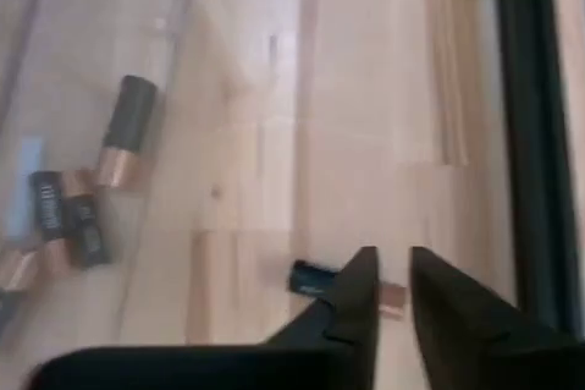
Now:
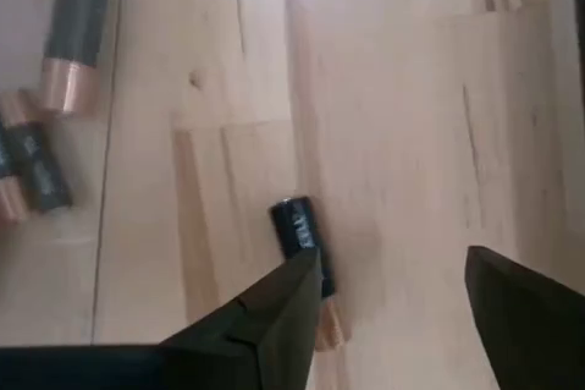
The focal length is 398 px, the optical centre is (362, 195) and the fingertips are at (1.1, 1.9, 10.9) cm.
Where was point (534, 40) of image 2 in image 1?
[476, 189]
